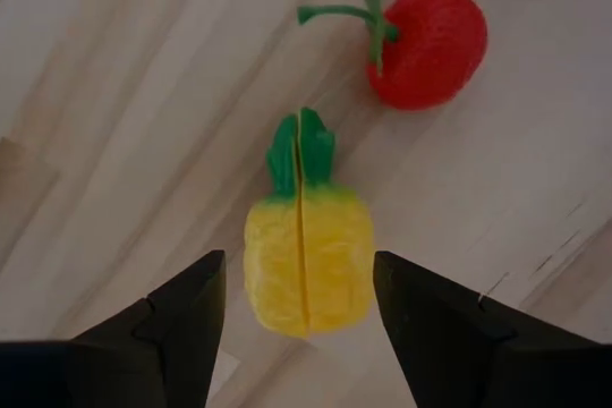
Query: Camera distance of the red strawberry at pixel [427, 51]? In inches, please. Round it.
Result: The red strawberry at pixel [427, 51] sits about 5 in away.
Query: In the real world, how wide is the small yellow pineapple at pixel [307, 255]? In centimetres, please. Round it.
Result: About 4 cm.
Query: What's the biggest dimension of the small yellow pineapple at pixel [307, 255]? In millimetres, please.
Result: Roughly 79 mm at its longest.
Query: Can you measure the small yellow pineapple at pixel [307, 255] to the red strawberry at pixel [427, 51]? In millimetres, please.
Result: That's roughly 75 mm.
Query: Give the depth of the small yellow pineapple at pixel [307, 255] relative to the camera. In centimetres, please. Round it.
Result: About 12 cm.
